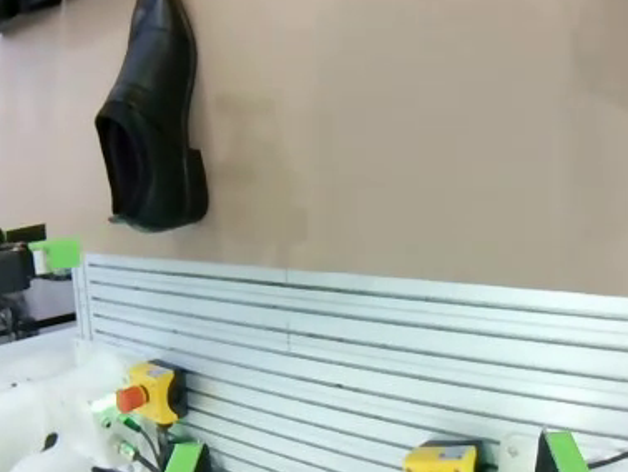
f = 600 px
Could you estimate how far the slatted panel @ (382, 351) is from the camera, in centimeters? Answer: 67.7 centimeters
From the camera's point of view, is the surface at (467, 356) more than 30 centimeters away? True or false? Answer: true
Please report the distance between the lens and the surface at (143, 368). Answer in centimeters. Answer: 90.3 centimeters
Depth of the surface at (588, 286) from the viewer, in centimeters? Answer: 39.9 centimeters
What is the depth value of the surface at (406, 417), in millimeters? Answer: 668 millimeters
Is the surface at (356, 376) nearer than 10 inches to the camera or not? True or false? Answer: false
